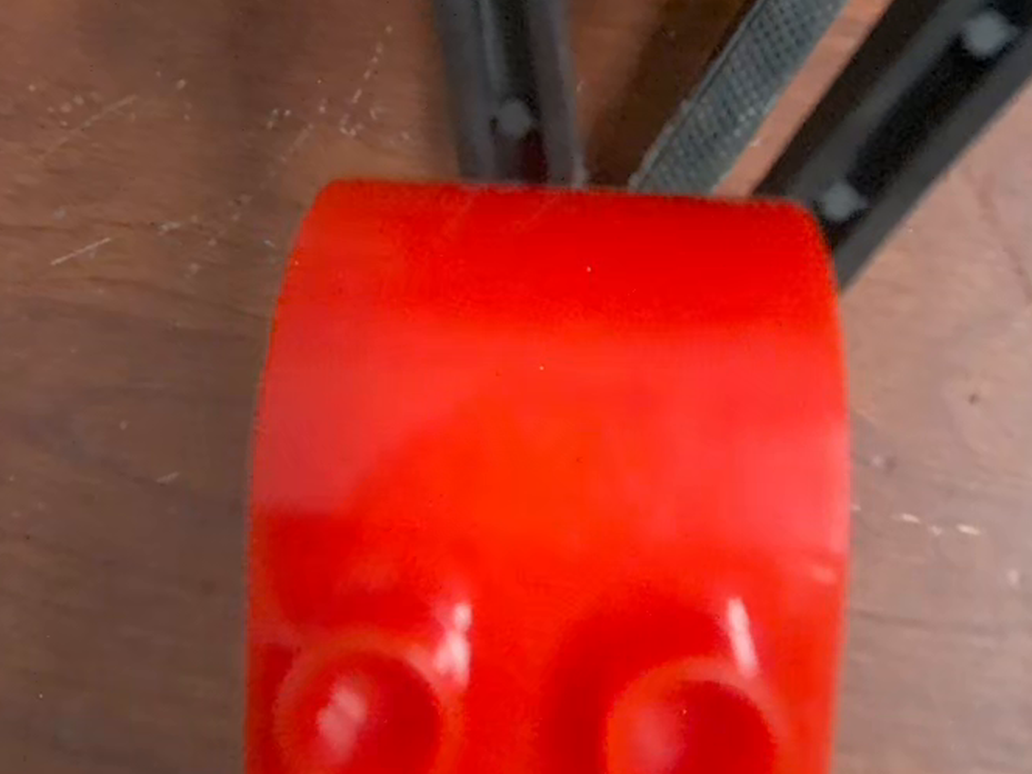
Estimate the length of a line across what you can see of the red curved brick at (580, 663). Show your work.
Actual size: about 3.7 cm
Edges: (247, 650), (838, 674)
Apparent size = sqrt((838 - 247)^2 + (674 - 650)^2) = 591 px
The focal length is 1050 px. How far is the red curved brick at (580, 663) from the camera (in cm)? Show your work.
Distance from the camera = focal length * actual size / apparent size = 1050 * 3.7 / 591 = 6.6 cm
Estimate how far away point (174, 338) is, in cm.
16.8
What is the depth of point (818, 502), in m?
0.07
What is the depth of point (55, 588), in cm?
16.4
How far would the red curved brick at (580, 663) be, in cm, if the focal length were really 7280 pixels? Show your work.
Distance from the camera = focal length * actual size / apparent size = 7280 * 3.7 / 591 = 45.6 cm
